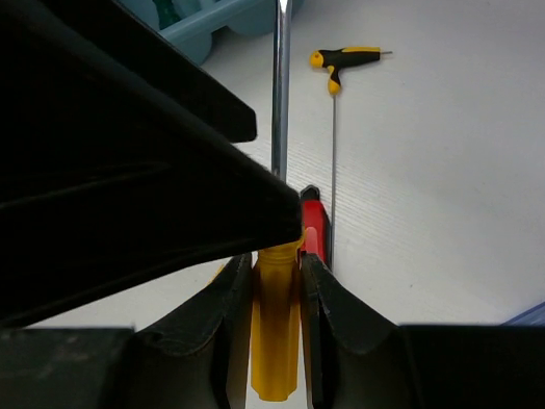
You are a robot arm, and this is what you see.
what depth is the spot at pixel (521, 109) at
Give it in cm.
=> Around 39.2 centimetres.
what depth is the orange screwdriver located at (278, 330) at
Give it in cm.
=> Around 14.0 centimetres.
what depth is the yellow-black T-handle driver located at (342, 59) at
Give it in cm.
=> Around 44.7 centimetres.
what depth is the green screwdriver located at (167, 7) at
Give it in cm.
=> Around 51.4 centimetres.
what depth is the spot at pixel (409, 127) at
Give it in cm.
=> Around 41.7 centimetres.
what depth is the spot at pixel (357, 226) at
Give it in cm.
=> Around 40.1 centimetres.
